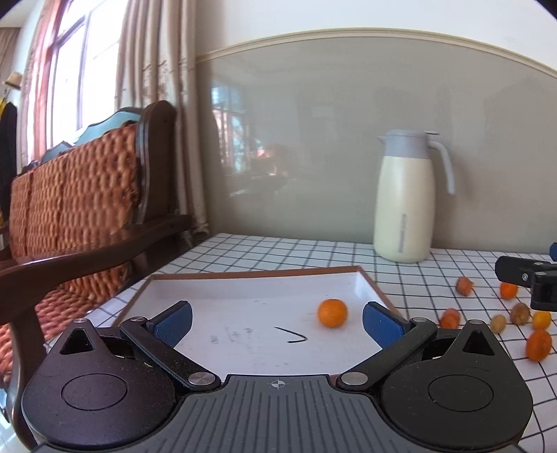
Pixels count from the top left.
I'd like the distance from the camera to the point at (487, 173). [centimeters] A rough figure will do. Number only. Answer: 50
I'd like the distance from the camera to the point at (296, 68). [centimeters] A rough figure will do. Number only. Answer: 58
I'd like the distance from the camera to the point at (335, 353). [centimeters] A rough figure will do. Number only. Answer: 28
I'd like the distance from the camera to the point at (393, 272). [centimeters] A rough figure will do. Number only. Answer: 47
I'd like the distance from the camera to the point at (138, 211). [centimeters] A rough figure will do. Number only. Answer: 61
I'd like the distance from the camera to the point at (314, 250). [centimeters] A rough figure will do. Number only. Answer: 60
